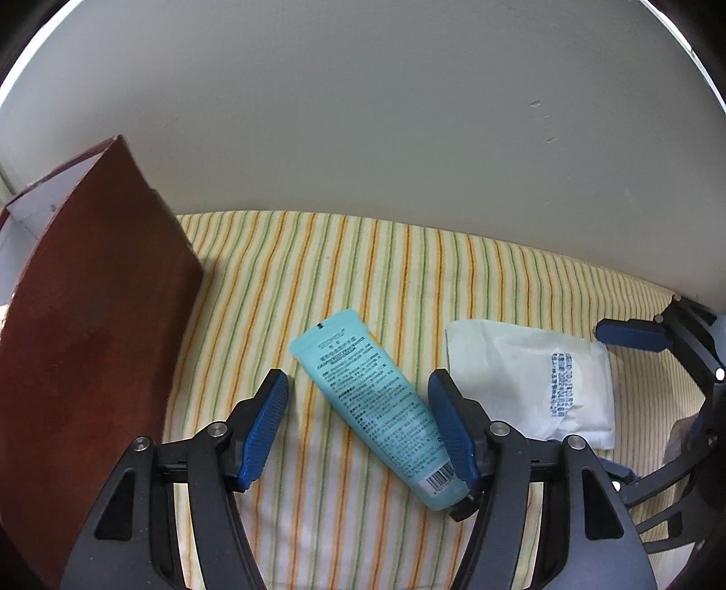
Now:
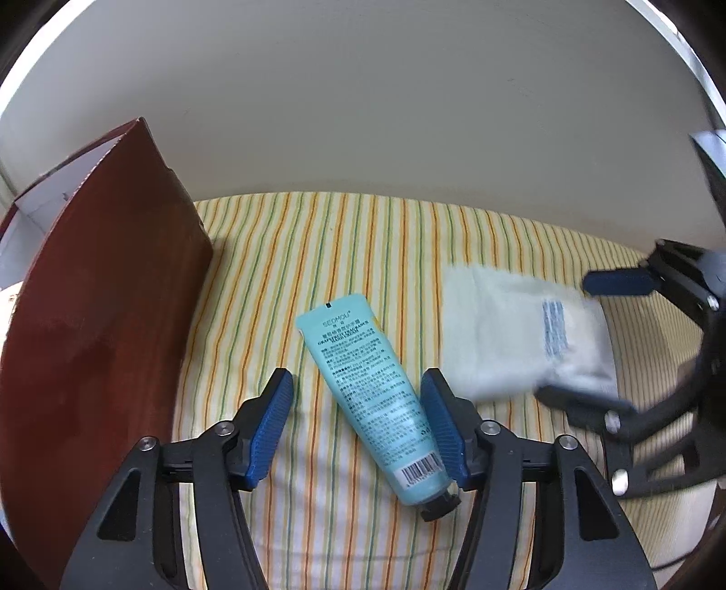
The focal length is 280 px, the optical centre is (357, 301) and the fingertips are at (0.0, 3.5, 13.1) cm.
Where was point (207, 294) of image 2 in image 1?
[196, 319]
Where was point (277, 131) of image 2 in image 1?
[277, 149]
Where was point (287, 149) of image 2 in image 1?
[286, 167]
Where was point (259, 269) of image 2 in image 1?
[250, 296]
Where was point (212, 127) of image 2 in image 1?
[205, 140]
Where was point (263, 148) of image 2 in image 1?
[260, 165]
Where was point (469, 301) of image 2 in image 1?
[476, 355]
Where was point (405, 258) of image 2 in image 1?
[406, 291]
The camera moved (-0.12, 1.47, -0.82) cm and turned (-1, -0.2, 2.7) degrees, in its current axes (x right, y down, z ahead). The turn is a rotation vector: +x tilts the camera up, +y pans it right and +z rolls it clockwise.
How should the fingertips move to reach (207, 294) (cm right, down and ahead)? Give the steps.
In image 1: (196, 319)
Lens distortion: too large to triangulate
Depth ≈ 13.5 cm
Right of the camera ≈ -8.1 cm
Down from the camera ≈ -0.4 cm
From the fingertips = (right, down, depth) - fingertips = (-8.1, -0.4, 13.5) - (0.0, 3.5, 13.1) = (-8.1, -3.9, 0.4) cm
Between the fingers? no
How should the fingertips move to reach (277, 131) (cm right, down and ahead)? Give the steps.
In image 1: (277, 149)
Lens distortion: too large to triangulate
Depth ≈ 13.2 cm
Right of the camera ≈ -4.5 cm
Down from the camera ≈ -9.5 cm
From the fingertips = (right, down, depth) - fingertips = (-4.5, -9.5, 13.2) - (0.0, 3.5, 13.1) = (-4.5, -13.0, 0.1) cm
Between the fingers? no
